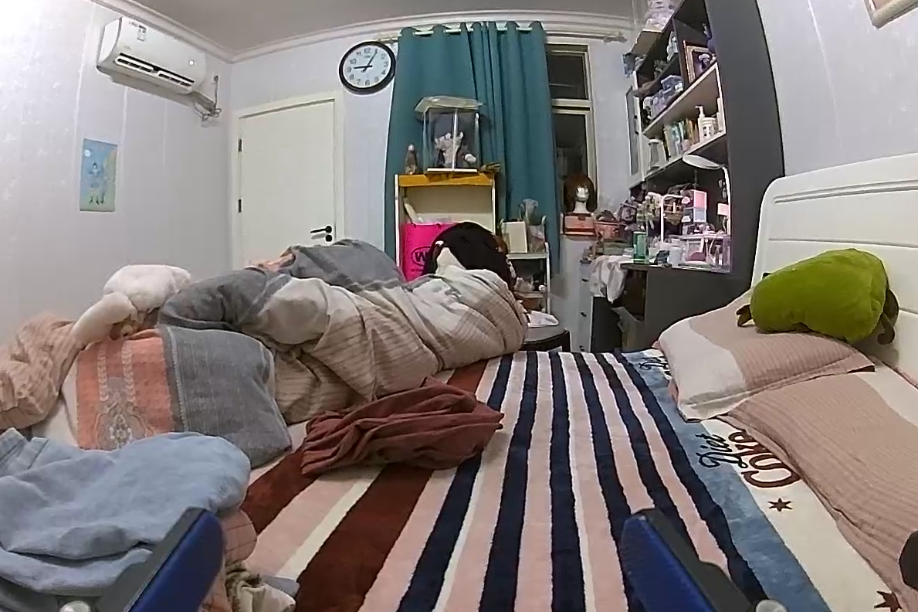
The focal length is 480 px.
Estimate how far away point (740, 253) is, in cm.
137.4
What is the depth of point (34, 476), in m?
0.29
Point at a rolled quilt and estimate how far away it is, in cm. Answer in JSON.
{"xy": [365, 324], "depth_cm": 90.6}
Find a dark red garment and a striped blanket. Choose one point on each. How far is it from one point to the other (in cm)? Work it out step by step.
Dark red garment: pixel (404, 429), depth ≈ 65.8 cm
Striped blanket: pixel (503, 587), depth ≈ 42.3 cm
Difference in the image plane ≈ 16.7 cm
Depth difference = 65.8 - 42.3 = 23.5 cm
Total distance = √(difference in the image plane² + depth difference²) = √(16.7² + 23.5²) = 28.8 cm
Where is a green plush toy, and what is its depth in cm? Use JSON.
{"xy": [820, 294], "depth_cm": 72.7}
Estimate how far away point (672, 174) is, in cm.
208.5
